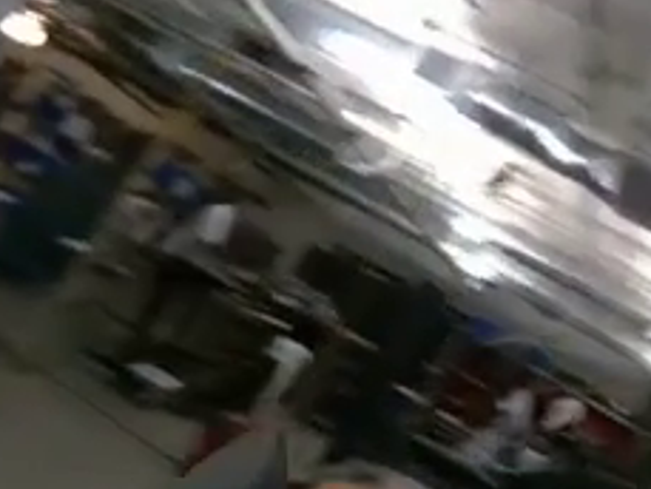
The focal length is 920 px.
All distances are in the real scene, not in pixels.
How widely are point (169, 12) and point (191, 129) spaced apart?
680 mm

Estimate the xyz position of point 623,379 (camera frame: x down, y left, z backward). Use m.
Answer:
(0.765, -1.694, -5.073)

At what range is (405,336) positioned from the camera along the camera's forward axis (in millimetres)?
5425

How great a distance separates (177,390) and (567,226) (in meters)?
2.484

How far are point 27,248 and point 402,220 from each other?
6.916ft

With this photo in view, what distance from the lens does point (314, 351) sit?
17.927 feet

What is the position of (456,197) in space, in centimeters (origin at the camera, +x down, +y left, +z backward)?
(-27.3, -78.4, -547.9)

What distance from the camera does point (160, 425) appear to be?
513.8 cm

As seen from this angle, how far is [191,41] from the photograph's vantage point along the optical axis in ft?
18.323

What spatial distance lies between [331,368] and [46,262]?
169.1cm

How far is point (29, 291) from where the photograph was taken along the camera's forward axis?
197.43 inches

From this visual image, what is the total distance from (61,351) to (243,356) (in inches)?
41.21

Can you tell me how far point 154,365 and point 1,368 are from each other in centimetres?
94.6

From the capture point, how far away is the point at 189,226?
5.535 metres

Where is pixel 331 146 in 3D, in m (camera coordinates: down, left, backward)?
(-0.577, -0.044, -5.584)

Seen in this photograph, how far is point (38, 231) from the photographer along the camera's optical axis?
4924 millimetres

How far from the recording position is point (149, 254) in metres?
5.525

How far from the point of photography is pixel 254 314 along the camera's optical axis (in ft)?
18.094
